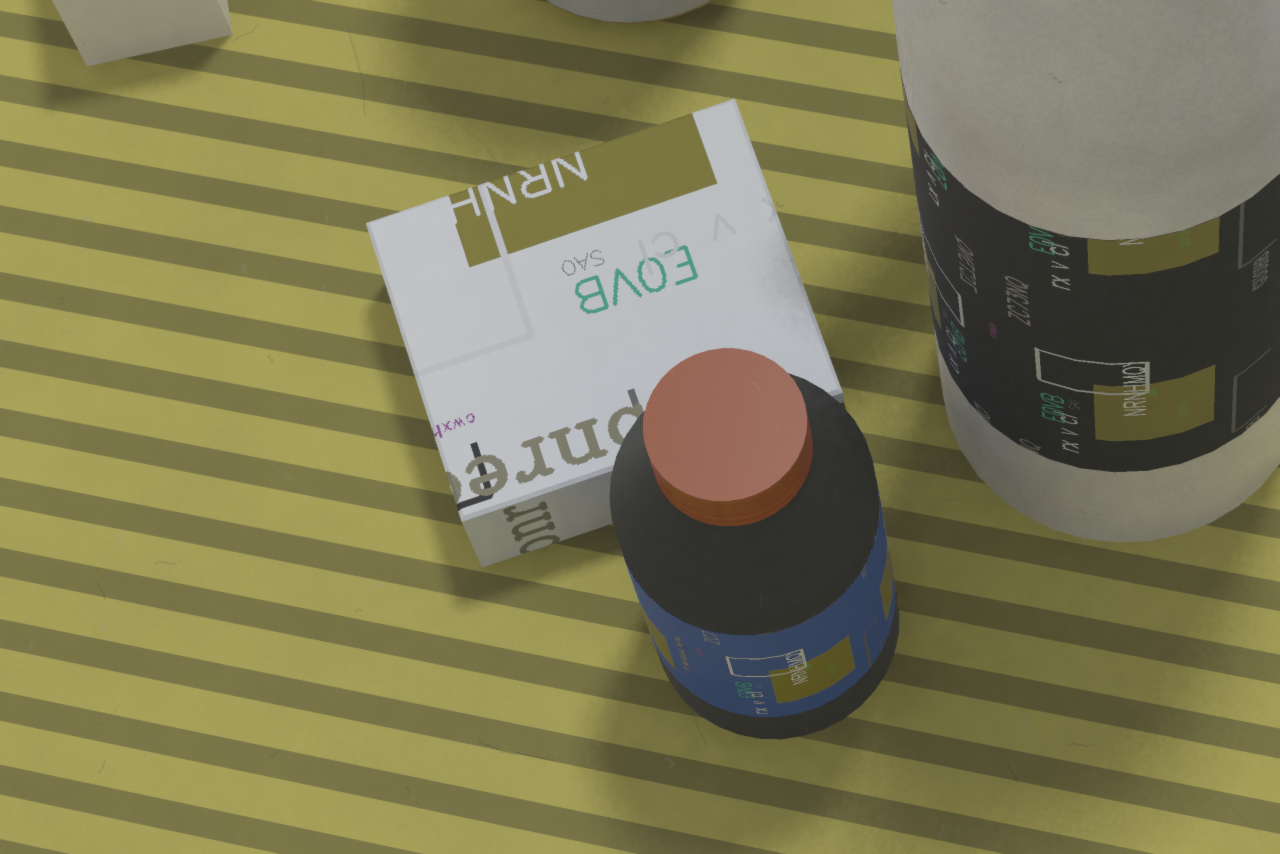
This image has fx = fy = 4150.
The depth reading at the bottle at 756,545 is 30.1in.
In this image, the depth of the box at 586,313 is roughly 33.6in.
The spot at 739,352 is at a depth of 29.9in.
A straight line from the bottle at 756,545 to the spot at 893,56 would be 6.8in long.
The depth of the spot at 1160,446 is 31.7in.
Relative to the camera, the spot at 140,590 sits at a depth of 34.4in.
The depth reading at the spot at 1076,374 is 30.4in.
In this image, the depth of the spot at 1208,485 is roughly 32.7in.
